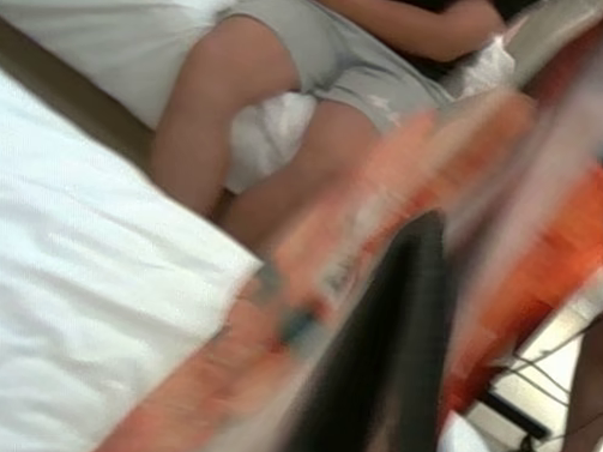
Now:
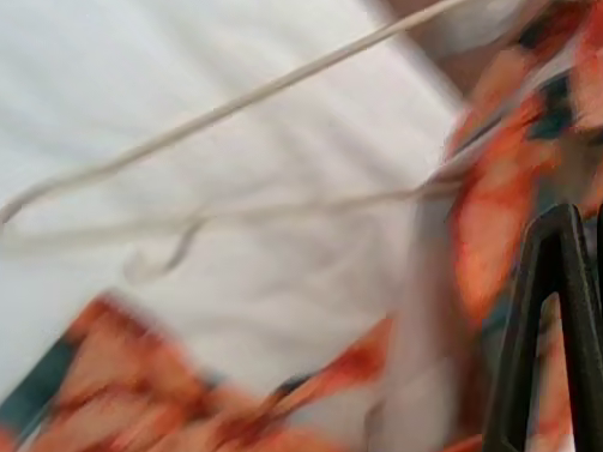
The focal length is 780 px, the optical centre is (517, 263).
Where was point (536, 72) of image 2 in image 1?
moved
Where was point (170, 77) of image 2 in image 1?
out of view
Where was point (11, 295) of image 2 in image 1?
out of view
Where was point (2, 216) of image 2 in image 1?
out of view
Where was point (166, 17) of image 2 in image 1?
out of view
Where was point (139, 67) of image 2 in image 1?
out of view
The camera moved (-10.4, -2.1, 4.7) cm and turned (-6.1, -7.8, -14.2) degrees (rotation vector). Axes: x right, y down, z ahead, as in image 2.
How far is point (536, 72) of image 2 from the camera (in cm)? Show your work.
In image 1: it moved, so can't triangulate
Depth ≈ 32.8 cm
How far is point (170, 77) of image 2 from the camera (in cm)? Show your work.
In image 1: out of view, so can't triangulate
Depth ≈ 48.0 cm
